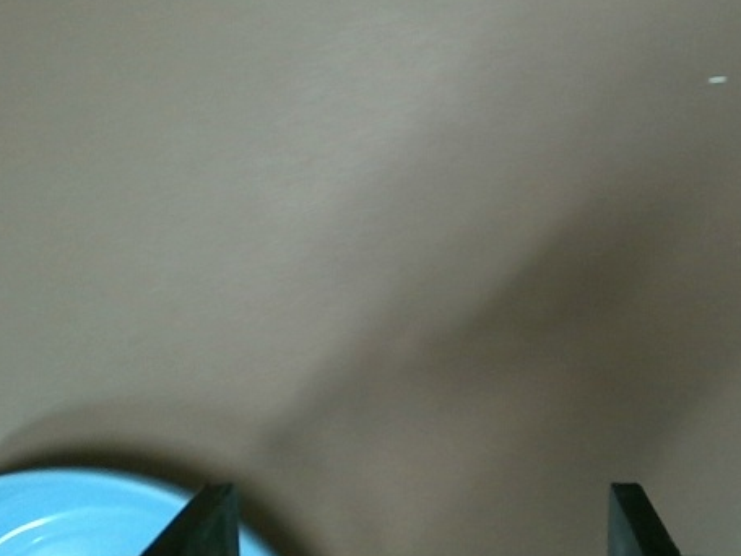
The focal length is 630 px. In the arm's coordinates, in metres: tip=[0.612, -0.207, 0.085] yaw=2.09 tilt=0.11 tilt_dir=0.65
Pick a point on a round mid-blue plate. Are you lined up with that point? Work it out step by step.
Round mid-blue plate: pixel (21, 532)
Going straight down, the gripper lands at: (436, 368)
Error right in the image: about -0.172 m
Error up in the image: about -0.064 m
Image right, in the arm's axes = (cos(yaw), sin(yaw)) = (cos(2.09), sin(2.09)) = (-0.496, 0.868)
Image up, in the arm's axes = (-sin(yaw), cos(yaw)) = (-0.868, -0.496)
Move = error right * image right + error up * image up = -0.172 * (-0.496, 0.868) + (-0.064) * (-0.868, -0.496) = (0.141, -0.118) m
Target = tip + move = (0.612, -0.207) + (0.141, -0.118) = (0.753, -0.325) m
Distance to move = sqrt(0.141^2 + (-0.118)^2) = 0.184 m
Lined up (within 0.02 m)? 0.184 >= 0.02, so no
